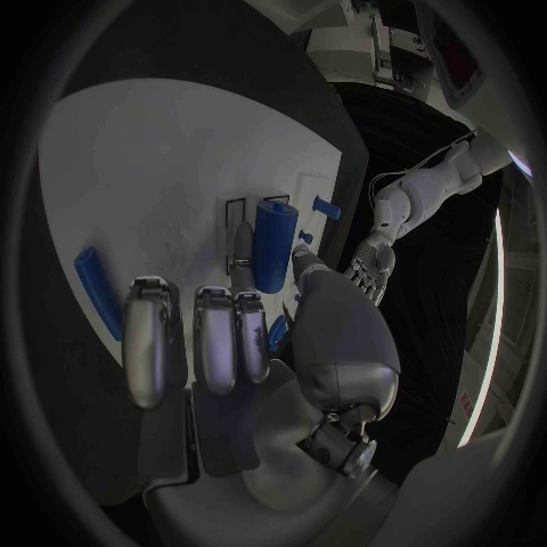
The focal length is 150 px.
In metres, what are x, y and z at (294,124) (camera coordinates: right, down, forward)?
(0.028, -0.132, 0.139)

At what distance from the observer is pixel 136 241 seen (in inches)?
2.89

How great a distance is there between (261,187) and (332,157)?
183 mm

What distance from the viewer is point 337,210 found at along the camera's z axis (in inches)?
8.16

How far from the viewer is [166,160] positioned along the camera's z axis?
71 mm

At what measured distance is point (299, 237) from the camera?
0.233 m

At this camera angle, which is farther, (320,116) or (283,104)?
(320,116)

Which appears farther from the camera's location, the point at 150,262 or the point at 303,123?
the point at 303,123

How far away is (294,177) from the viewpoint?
0.572ft

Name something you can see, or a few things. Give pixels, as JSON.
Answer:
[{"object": "cylinder", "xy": [274, 242]}, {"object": "blue bar", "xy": [97, 291]}]

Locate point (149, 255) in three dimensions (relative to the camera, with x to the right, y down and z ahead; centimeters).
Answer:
(-8.0, -0.9, 8.4)

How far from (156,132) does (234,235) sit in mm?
86

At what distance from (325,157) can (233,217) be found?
194 millimetres

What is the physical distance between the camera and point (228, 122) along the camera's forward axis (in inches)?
3.54

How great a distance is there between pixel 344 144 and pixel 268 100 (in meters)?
0.250

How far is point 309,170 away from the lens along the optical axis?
0.635 feet

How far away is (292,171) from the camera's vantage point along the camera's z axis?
0.166 metres

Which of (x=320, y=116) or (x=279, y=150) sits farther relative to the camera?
(x=320, y=116)
